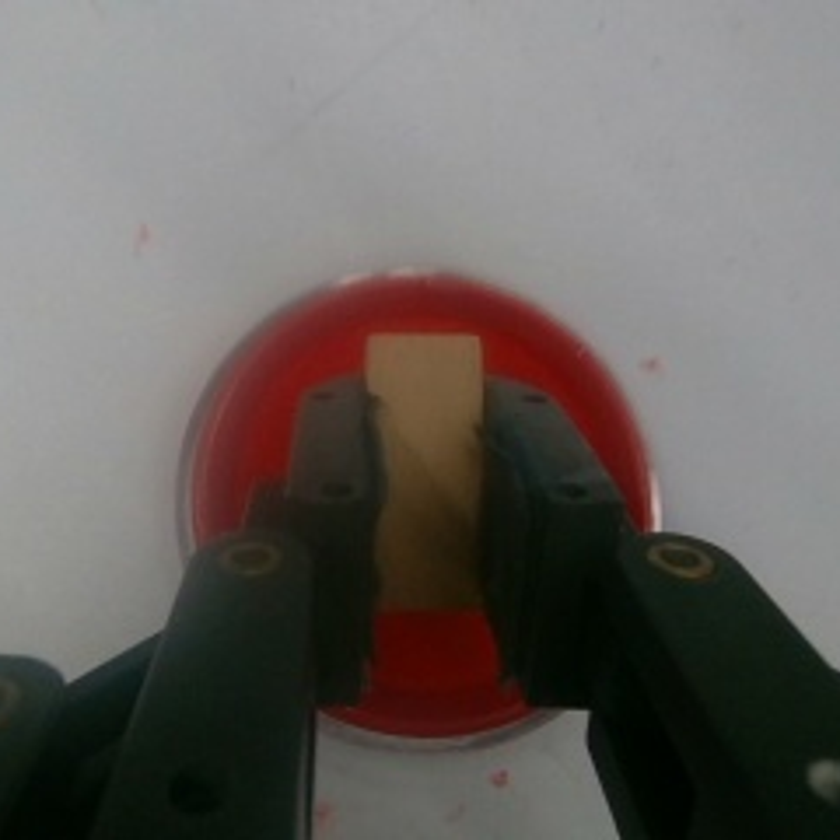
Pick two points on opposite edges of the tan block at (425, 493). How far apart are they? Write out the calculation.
Actual span: about 3.6 cm
Opposite edges: (425, 334), (425, 610)
Span in the image = 610 - 334 = 276 px
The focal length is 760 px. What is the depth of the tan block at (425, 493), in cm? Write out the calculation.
Distance = focal length * actual span / span in the image = 760 * 3.6 / 276 = 9.9 cm
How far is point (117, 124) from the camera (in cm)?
15.1
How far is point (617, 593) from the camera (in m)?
0.073
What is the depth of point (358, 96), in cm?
15.7
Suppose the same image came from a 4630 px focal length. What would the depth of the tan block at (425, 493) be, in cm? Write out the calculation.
Distance = focal length * actual span / span in the image = 4630 * 3.6 / 276 = 60.4 cm
